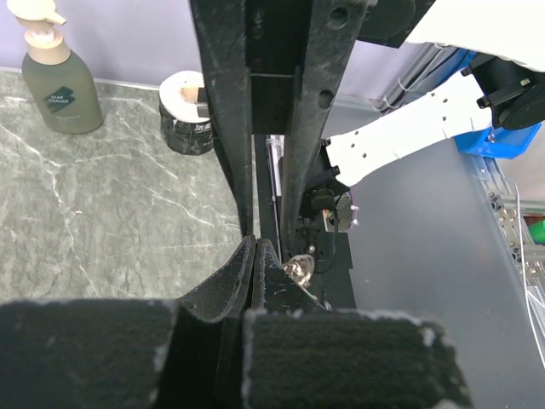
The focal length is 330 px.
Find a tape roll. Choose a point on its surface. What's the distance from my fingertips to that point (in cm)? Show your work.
Where the fingertips would meet: at (258, 246), depth ≈ 14.9 cm
Tape roll: at (186, 131), depth ≈ 52.5 cm
Ahead = object depth - fingertip depth = 52.5 - 14.9 = 37.6 cm
Right of the fingertips ≈ -12.9 cm
Down from the fingertips ≈ -13.6 cm
Total distance = sqrt(ahead^2 + right^2 + down^2) = sqrt(37.6^2 + (-12.9)^2 + (-13.6)^2) = 42.0 cm
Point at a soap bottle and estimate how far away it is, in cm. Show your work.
Location: (57, 77)
Edge pixels: (24, 77), (75, 53)
Span in the image = sqrt((75 - 24)^2 + (77 - 53)^2) = 56 px
Real span ≈ 7.4 cm
Depth = focal length * real span / span in the image = 330 * 7.4 / 56 = 43.6 cm
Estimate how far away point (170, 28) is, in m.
0.577
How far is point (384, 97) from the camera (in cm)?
78.4
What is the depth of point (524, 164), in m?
0.903
